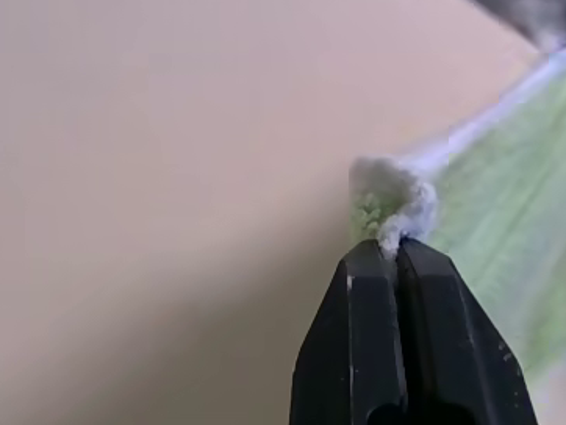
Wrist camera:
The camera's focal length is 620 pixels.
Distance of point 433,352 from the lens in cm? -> approximately 8.9 centimeters
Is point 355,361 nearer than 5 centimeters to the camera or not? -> no
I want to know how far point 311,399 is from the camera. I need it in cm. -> approximately 8.5 centimeters
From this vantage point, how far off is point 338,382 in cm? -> approximately 8.6 centimeters
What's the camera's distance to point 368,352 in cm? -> approximately 9.0 centimeters
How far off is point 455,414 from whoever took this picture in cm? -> approximately 8.1 centimeters
